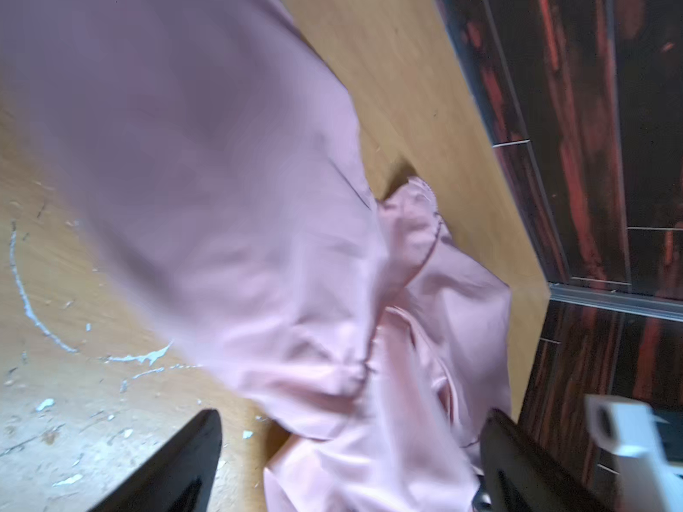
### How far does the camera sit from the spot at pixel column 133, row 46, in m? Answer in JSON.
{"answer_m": 0.173}

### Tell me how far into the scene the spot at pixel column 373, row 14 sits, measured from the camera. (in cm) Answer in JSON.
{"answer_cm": 29.2}

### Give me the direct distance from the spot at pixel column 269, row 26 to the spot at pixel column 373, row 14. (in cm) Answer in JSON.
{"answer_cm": 12.5}

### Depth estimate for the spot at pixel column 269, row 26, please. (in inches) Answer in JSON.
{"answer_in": 8.8}

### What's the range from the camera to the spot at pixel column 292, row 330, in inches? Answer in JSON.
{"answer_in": 9.4}

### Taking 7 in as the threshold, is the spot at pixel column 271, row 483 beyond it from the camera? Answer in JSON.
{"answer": true}

